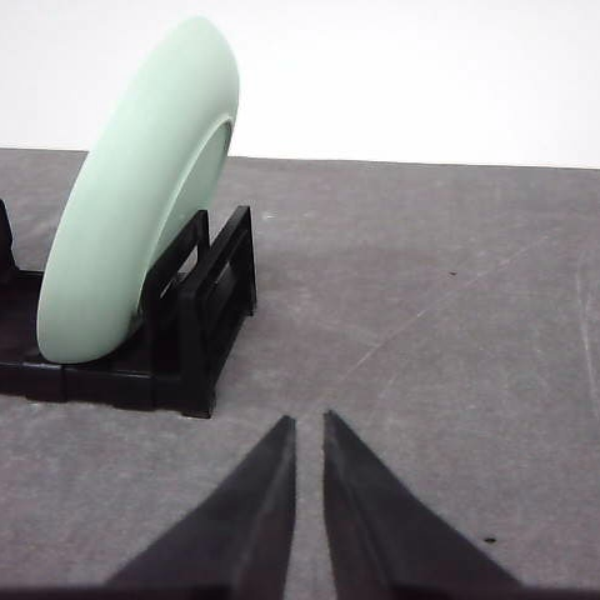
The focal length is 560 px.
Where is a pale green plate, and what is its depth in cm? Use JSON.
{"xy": [136, 201], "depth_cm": 23.3}
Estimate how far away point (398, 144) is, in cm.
69.7
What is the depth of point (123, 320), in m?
0.278
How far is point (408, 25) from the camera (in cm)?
63.3
